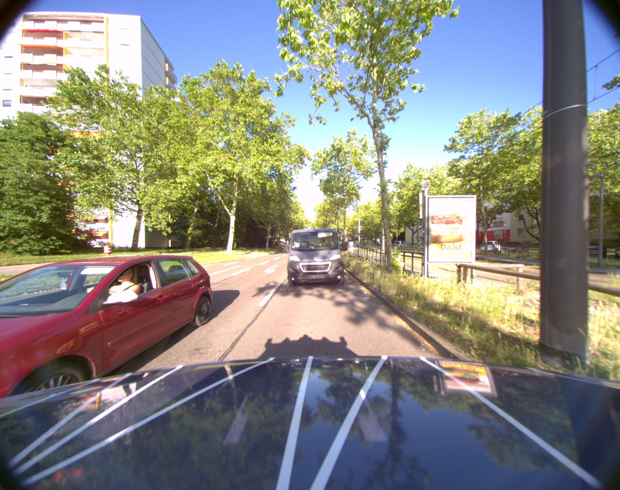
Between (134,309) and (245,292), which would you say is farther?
(245,292)

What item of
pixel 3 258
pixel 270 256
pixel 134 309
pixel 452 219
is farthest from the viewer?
pixel 270 256

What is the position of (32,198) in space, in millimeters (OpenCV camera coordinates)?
(-19007, -3311, 14847)

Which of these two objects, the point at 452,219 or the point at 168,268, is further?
the point at 452,219

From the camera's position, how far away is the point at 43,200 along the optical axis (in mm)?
15450

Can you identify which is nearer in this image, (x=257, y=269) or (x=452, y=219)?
(x=452, y=219)

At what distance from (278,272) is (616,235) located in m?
48.1

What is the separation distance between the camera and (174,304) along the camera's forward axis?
3541mm

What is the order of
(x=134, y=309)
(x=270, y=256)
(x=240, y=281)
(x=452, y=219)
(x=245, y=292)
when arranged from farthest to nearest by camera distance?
(x=270, y=256) → (x=240, y=281) → (x=245, y=292) → (x=452, y=219) → (x=134, y=309)

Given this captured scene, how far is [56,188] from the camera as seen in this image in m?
16.4

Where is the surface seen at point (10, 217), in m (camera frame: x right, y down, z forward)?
(-18.92, -1.89, 13.71)

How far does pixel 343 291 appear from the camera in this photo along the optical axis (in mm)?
7455

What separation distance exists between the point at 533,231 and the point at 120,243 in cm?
7070

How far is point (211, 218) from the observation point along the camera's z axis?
4143 cm

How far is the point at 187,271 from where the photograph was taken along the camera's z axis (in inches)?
165

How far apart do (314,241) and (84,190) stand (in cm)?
1869

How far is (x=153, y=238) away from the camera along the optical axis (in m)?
40.0

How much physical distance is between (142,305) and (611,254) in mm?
35820

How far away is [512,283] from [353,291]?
4158mm

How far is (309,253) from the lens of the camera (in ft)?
25.3

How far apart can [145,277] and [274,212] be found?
3663 cm

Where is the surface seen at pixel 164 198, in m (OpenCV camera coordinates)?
(-13.17, -4.40, 19.53)

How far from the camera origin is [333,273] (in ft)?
23.6
